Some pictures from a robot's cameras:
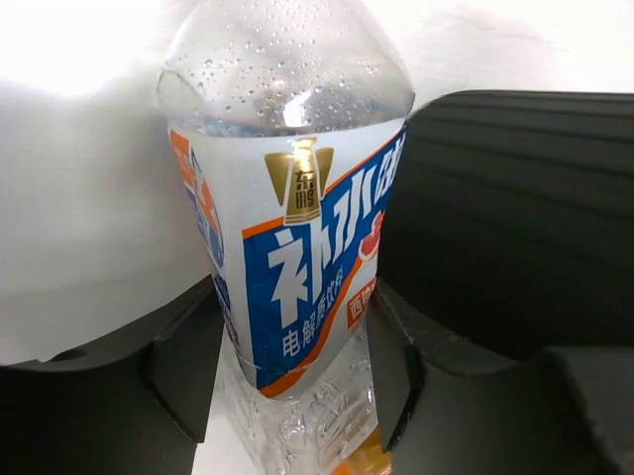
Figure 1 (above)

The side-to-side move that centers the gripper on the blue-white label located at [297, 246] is 3 millimeters to the right.
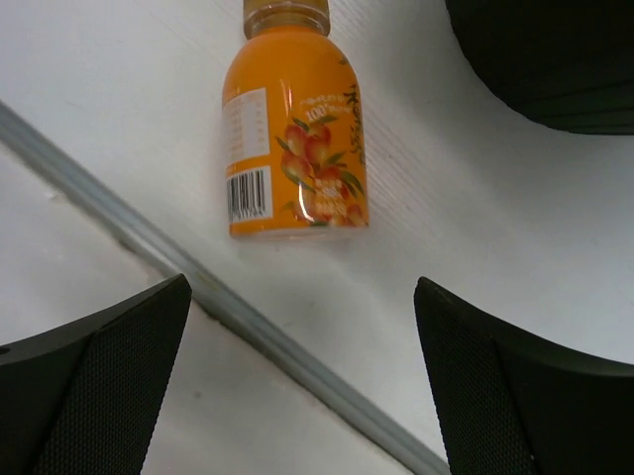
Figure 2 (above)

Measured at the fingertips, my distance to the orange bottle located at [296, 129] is 60 millimeters.
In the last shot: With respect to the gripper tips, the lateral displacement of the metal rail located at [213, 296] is 55 millimeters to the left.
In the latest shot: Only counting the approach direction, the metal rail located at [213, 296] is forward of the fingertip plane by 37 millimeters.
